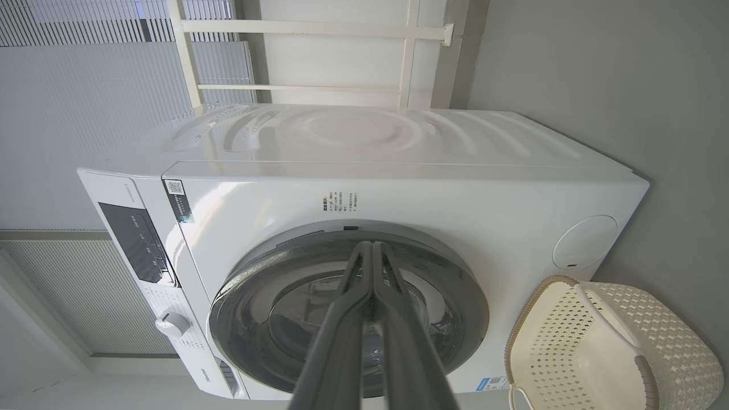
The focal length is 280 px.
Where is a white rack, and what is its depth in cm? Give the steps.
Position in the image: (408, 32)
Edges: (179, 53), (413, 53)
Apparent size = 413 - 179 = 234 px
True size ≈ 80.1 cm
Depth = focal length × true size / apparent size = 280 × 80.1 / 234 = 95.8 cm
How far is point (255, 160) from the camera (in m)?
0.380
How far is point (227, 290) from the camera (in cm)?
38.0
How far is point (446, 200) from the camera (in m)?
0.366
